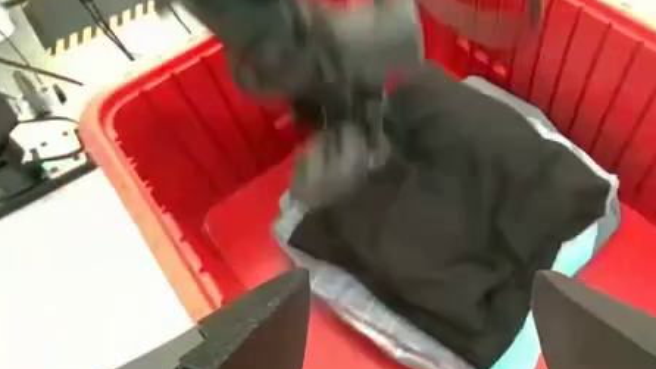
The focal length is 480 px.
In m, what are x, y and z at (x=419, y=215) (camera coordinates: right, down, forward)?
(0.080, 0.027, 0.404)

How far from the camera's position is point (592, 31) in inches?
16.02

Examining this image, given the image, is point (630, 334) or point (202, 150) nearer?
point (630, 334)

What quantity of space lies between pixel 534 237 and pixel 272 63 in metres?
0.249

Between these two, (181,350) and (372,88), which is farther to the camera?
(372,88)

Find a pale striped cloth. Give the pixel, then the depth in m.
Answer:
(343, 294), 0.427 m

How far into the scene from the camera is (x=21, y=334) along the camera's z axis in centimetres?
56.9

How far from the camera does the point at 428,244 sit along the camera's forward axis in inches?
15.37

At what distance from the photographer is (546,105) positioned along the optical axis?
1.641 feet

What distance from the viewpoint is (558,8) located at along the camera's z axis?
42.8 cm

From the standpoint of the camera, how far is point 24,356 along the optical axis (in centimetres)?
55.2

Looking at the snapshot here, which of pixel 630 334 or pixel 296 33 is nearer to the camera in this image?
pixel 630 334

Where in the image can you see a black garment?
(462,221)

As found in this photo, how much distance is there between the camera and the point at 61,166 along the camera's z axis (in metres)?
0.691

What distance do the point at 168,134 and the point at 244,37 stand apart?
0.665 feet

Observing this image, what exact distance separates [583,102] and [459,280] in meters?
0.233

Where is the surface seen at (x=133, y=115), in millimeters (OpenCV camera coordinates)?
(-171, -61, 443)

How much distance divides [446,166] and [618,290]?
210mm

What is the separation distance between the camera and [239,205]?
56.0cm
